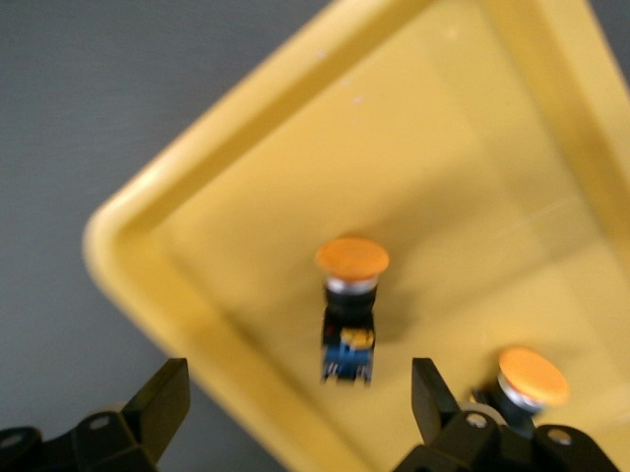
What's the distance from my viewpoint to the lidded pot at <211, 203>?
I can't answer that: there isn't a lidded pot in the photo.
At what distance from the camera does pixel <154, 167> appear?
7.4 inches
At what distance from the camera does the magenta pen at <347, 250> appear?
No magenta pen in view, so I can't say.
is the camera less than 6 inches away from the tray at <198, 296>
Nope
